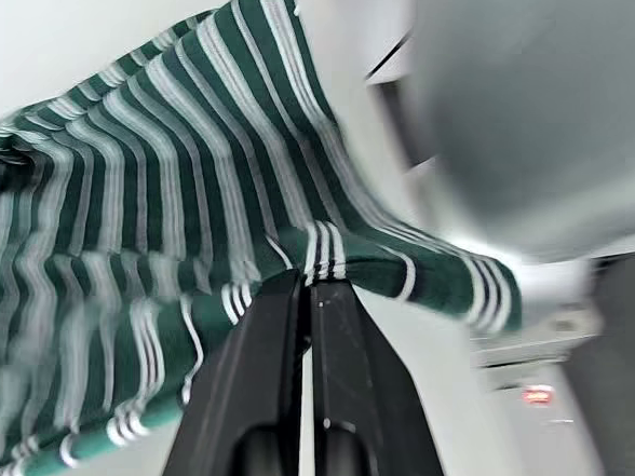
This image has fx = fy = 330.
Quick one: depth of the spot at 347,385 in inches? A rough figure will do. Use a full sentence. The spot at 347,385 sits 2 in from the camera.
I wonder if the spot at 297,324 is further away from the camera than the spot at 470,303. no
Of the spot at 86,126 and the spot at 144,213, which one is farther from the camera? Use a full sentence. For the spot at 144,213 versus the spot at 86,126, the deeper object is the spot at 86,126.
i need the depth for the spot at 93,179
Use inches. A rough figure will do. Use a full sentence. The spot at 93,179 lies at roughly 8 in from the camera.
